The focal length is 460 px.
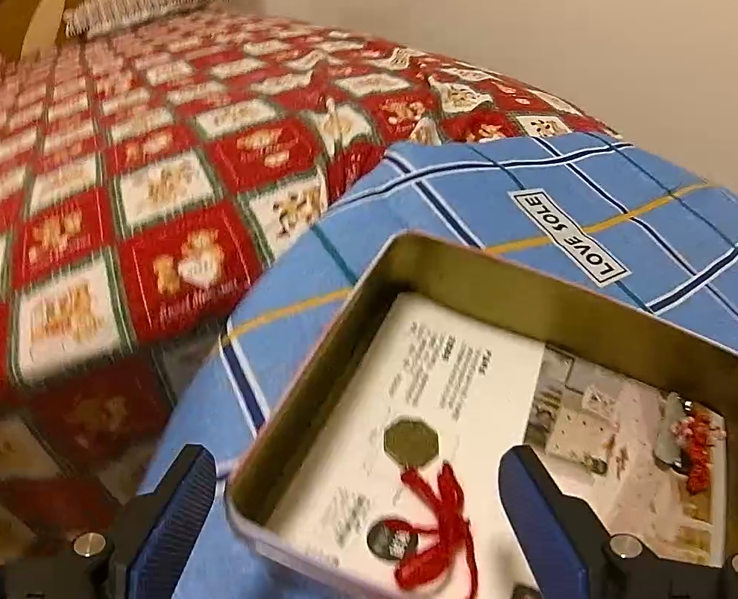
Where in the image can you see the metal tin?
[558,278]

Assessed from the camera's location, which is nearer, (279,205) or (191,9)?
(279,205)

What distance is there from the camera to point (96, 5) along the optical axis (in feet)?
4.056

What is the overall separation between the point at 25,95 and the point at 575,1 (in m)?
1.547

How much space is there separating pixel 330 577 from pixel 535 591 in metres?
0.084

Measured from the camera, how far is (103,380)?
0.867 ft

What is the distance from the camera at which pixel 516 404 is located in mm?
198

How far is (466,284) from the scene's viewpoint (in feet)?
0.717

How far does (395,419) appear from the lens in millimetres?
187

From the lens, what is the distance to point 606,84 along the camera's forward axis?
1183mm

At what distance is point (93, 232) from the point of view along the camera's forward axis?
30.8 centimetres

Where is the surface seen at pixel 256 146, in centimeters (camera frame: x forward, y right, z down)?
(38.8, -9.9, -13.9)

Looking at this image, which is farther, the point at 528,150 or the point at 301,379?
the point at 528,150

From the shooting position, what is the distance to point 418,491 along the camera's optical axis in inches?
6.49

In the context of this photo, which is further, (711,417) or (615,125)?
(615,125)

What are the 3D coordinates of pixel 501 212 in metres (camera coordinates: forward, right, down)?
(0.298, 0.089, -0.059)

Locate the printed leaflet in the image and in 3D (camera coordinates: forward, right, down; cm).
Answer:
[426,383], at (20.3, 2.6, 3.7)

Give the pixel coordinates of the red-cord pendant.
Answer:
(450, 531)

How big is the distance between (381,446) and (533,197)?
0.748ft

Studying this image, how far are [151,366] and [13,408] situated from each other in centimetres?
10.8
